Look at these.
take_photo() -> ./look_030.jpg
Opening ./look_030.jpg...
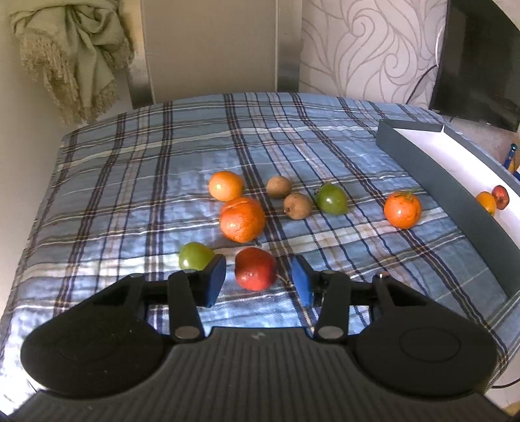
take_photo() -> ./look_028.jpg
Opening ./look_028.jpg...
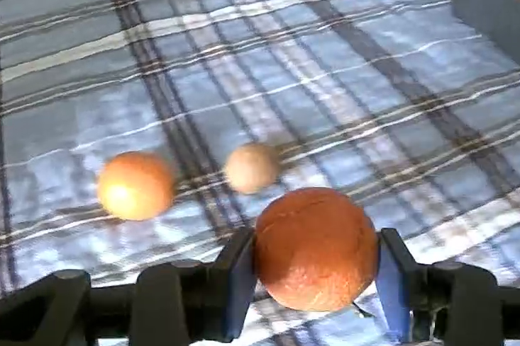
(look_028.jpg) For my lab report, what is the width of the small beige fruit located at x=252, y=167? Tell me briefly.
1.0 inches or so.
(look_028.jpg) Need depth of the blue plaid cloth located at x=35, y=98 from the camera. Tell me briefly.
Roughly 11.4 inches from the viewpoint.
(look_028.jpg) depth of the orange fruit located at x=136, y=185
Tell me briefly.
Looks like 8.4 inches.
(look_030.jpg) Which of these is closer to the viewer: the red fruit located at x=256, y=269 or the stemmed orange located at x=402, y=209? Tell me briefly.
It's the red fruit.
